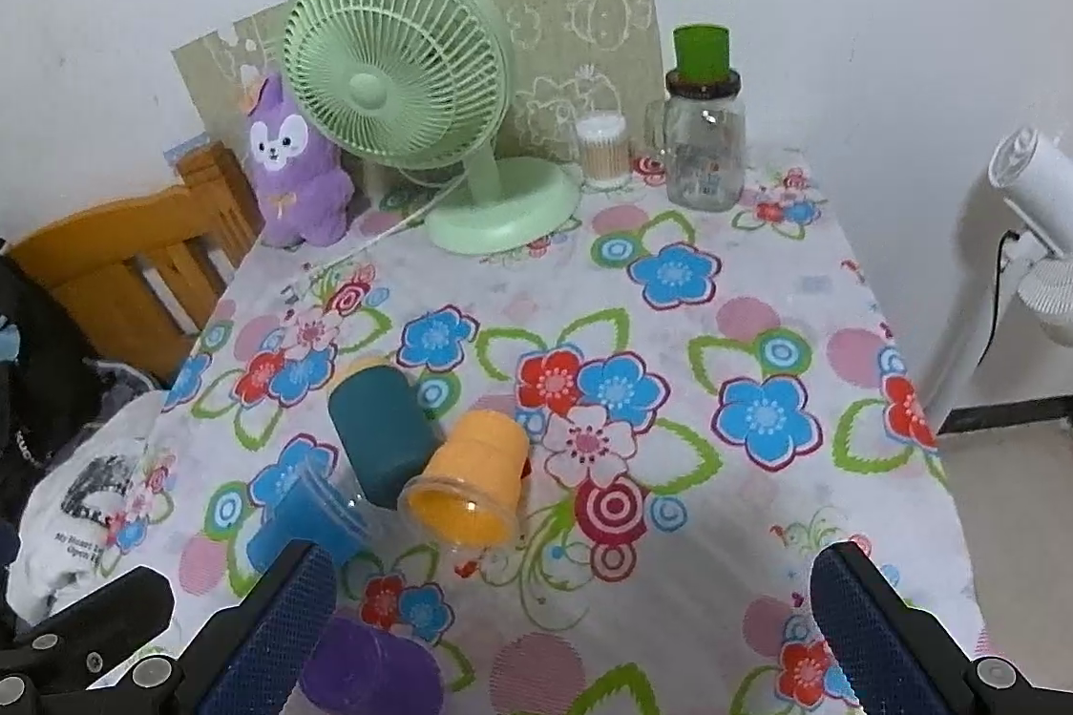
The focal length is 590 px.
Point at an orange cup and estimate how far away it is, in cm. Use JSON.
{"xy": [468, 493], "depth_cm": 32.5}
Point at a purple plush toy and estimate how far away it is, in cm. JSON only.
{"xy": [303, 186], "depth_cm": 60.9}
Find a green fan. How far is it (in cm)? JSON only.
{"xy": [398, 52], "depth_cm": 38.2}
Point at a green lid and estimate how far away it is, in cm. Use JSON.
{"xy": [701, 44], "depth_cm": 45.9}
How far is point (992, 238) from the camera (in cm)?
73.3
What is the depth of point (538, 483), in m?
0.407
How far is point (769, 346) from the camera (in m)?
0.456
